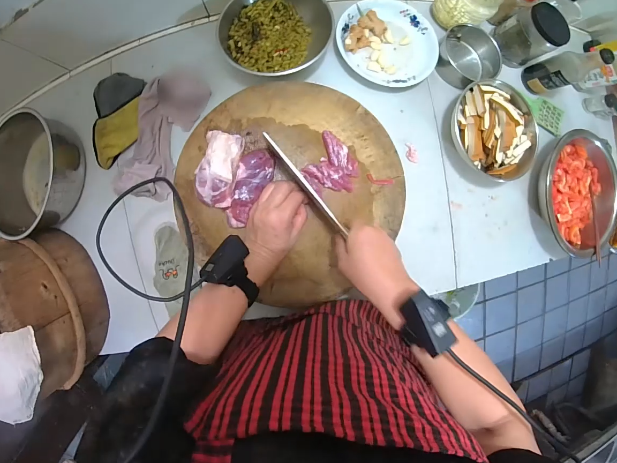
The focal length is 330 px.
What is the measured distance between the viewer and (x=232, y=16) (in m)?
0.470

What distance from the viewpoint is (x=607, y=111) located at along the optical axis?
0.535 m

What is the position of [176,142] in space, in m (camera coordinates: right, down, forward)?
(-0.240, -0.163, 0.550)

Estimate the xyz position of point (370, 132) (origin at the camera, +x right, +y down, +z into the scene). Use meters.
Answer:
(0.097, -0.160, 0.506)

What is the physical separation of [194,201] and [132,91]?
26.2 centimetres

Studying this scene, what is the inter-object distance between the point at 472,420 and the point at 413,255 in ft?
1.156

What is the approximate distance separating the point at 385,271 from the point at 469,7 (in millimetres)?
486

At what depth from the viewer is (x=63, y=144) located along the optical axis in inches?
17.71

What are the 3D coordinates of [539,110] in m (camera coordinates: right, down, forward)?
(0.507, -0.286, 0.571)

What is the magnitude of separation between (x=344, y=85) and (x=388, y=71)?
87 millimetres

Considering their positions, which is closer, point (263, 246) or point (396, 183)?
point (263, 246)

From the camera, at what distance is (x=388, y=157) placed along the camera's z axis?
1.675 ft

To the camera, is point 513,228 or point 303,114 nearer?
point 303,114

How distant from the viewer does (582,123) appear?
58.7 cm

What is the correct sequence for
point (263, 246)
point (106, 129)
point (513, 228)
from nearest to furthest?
1. point (263, 246)
2. point (106, 129)
3. point (513, 228)

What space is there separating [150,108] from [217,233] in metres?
0.267

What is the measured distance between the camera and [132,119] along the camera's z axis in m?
0.516

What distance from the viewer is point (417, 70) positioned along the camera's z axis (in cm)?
53.7

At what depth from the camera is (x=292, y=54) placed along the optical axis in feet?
1.691

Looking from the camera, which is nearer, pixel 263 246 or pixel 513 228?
pixel 263 246

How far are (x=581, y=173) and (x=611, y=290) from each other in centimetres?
197.4

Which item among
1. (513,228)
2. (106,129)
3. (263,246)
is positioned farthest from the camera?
(513,228)

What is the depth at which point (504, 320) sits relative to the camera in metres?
1.463
